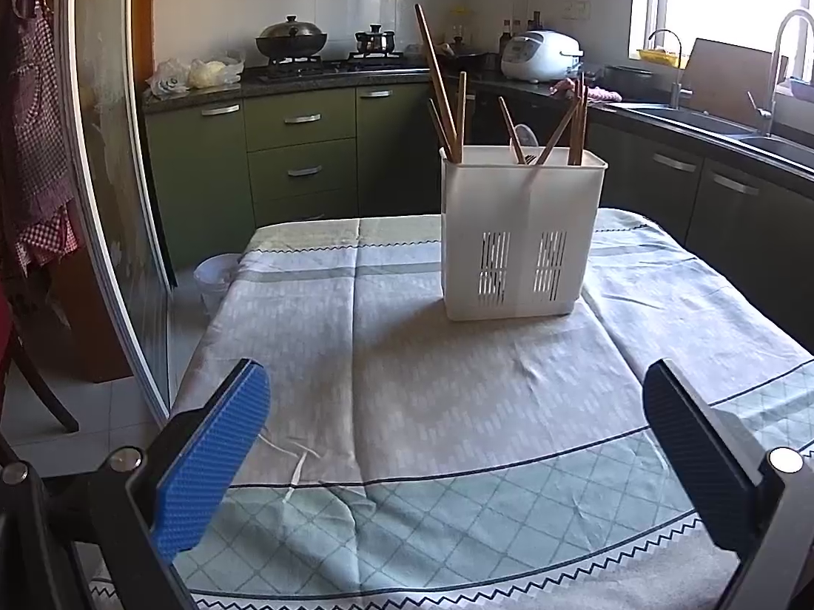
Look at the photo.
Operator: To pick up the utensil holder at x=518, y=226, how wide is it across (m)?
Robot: 0.14 m
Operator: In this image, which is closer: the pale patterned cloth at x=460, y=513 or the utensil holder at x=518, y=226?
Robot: the pale patterned cloth
